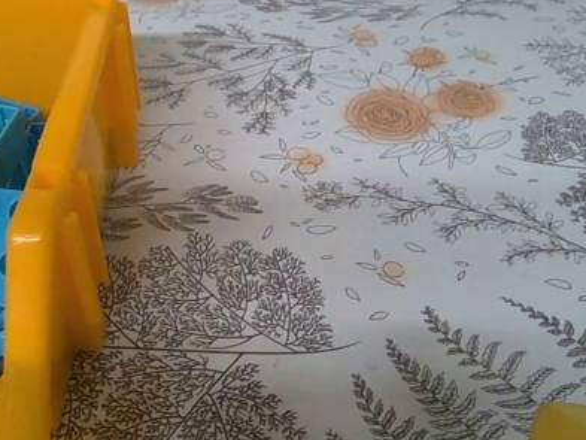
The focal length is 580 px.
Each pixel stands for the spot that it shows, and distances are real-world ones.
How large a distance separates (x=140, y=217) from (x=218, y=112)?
0.074 m

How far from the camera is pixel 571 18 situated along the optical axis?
1.147ft

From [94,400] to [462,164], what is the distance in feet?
0.587

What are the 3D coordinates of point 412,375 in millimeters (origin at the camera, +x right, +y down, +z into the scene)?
(38, 50, 193)

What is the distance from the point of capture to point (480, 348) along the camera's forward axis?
0.659 ft

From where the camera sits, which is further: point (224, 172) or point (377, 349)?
point (224, 172)

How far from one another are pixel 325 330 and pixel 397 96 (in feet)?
0.461

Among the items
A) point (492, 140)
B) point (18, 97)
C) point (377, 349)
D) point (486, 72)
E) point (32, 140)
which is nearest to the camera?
point (377, 349)

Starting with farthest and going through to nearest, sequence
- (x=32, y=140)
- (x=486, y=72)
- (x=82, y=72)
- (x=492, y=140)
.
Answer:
(x=486, y=72)
(x=492, y=140)
(x=32, y=140)
(x=82, y=72)

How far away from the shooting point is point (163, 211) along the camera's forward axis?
0.236 m

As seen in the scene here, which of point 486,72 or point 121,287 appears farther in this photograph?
point 486,72

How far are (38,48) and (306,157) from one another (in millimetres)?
123

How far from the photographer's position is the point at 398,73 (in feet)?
1.007

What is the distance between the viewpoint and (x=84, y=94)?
0.531 ft

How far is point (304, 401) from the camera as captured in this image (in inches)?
7.25

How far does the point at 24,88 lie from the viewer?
0.243 meters

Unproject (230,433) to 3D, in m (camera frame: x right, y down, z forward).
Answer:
(-0.019, 0.065, 0.176)

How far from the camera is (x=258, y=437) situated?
176mm

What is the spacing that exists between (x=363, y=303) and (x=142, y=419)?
85 millimetres

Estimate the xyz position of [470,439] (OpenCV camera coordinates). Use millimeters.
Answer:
(52, 65, 180)

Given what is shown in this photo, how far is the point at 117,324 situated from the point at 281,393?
6.2cm

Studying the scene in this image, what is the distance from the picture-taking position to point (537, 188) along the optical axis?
0.253m
